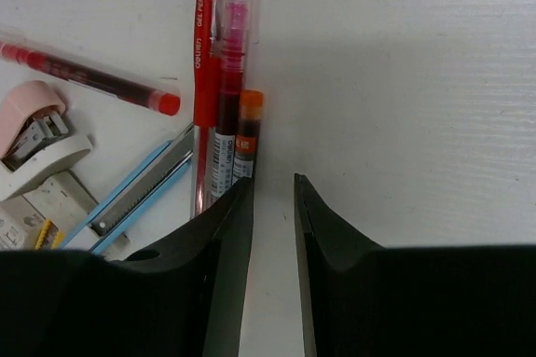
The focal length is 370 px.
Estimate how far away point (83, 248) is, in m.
0.18
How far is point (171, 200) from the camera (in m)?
0.18
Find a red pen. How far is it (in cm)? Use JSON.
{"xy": [206, 33], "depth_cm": 14.5}
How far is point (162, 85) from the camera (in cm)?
16.9
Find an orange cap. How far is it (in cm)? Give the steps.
Position in the image: (252, 98)
Edges: (251, 89), (251, 118)
Size in pixels = 118 - 89 = 29 px
Physical size ≈ 1.2 cm
Depth = focal length · physical size / size in pixels = 370 · 1.2 / 29 = 15.3 cm
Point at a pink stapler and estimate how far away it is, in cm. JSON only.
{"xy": [33, 146], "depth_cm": 18.0}
